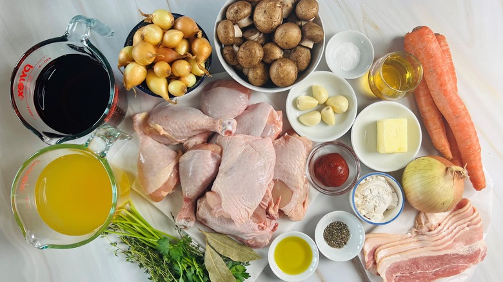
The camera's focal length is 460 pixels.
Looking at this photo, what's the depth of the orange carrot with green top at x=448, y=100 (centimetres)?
65.6
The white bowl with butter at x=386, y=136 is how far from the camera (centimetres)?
64.8
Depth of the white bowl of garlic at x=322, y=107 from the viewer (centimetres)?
66.9
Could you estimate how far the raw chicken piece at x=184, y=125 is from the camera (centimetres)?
62.2
